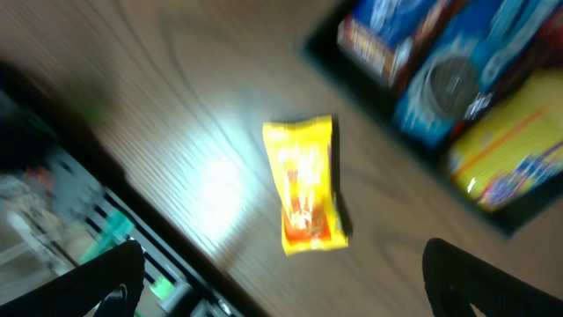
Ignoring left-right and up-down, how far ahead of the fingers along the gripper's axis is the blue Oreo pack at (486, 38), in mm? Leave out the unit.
127

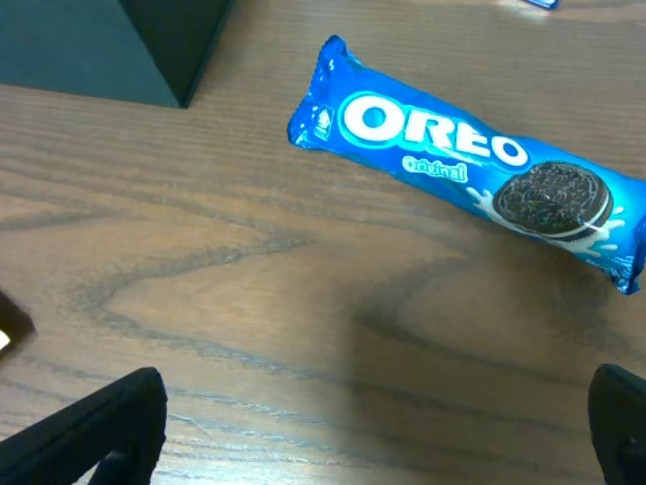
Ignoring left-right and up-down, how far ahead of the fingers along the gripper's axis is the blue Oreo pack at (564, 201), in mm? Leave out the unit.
104

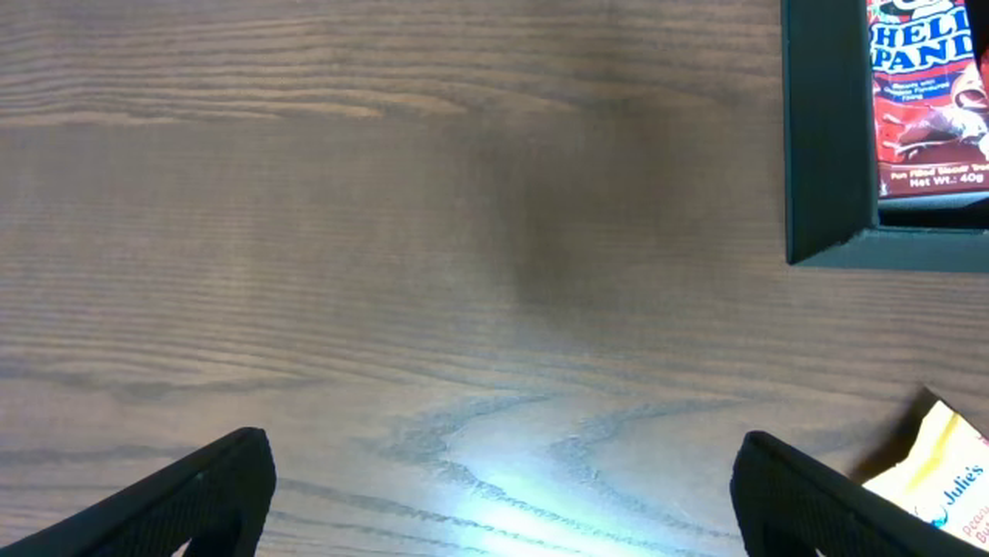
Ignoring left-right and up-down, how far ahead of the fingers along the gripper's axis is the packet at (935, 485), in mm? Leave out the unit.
107

